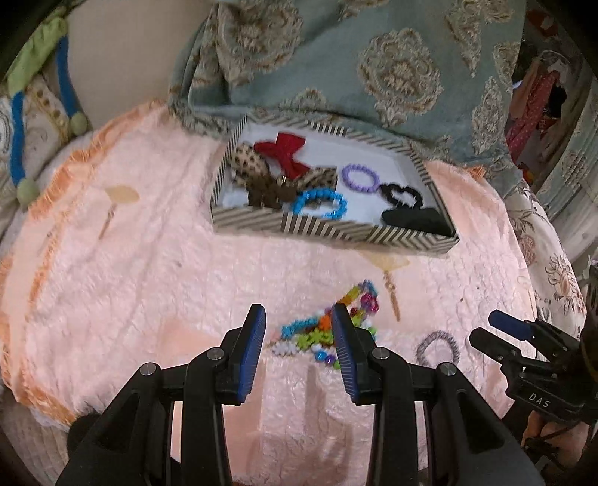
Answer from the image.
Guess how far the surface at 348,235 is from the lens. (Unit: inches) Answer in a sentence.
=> The z-distance from the camera to the surface at 348,235 is 10.2 in.
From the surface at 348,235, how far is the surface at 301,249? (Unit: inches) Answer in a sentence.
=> The segment joining the surface at 348,235 and the surface at 301,249 has a length of 2.3 in.
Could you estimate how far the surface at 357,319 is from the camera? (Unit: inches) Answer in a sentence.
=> In this image, the depth of the surface at 357,319 is roughly 8.0 in.
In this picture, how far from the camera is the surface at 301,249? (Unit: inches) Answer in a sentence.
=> From where the picture was taken, the surface at 301,249 is about 9.8 in away.
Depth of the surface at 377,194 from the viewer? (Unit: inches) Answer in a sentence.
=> The camera sees the surface at 377,194 at a depth of 13.0 in.
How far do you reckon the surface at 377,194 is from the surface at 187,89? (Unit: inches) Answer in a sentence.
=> The 3D distance between the surface at 377,194 and the surface at 187,89 comes to 16.1 in.
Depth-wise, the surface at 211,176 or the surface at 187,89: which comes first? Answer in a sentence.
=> Comparing the surface at 211,176 with the surface at 187,89, the nearer to the camera is the surface at 211,176.
